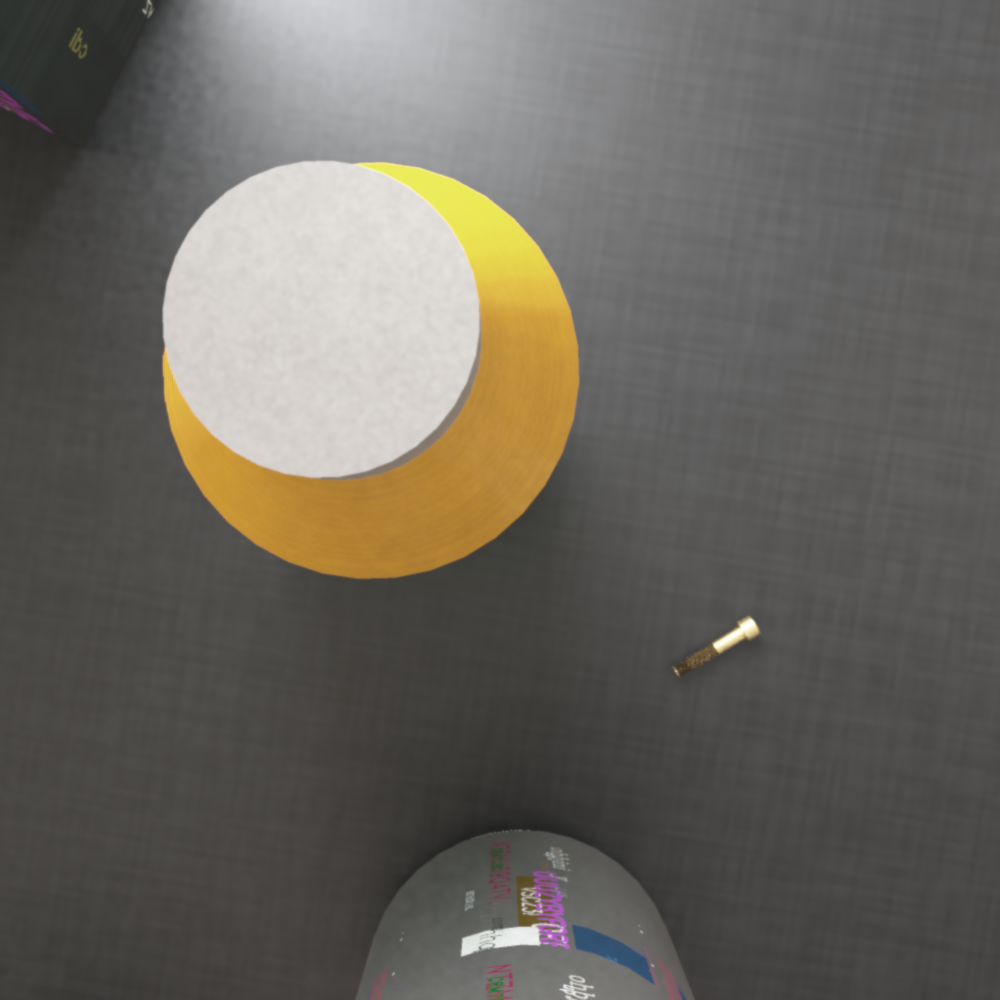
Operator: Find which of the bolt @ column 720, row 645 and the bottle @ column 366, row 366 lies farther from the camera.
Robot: the bolt
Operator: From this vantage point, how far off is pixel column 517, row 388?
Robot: 14.9 cm
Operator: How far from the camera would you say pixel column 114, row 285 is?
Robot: 27.0 cm
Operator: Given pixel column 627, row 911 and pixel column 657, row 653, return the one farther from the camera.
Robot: pixel column 657, row 653
